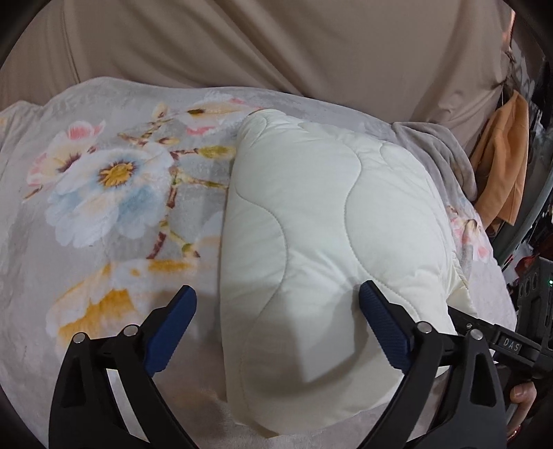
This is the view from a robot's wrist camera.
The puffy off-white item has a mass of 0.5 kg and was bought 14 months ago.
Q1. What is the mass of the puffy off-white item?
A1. 0.5 kg

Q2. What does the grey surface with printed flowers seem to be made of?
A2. It seems to be made of soft woven cloth.

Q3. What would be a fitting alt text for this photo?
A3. A black two-fingered gripper reaches towards a puffy, off-white folded item lying on floral fabric.

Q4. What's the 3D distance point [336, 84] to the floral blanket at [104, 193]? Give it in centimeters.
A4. 54.6 cm.

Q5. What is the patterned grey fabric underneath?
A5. The puffy off-white folded item

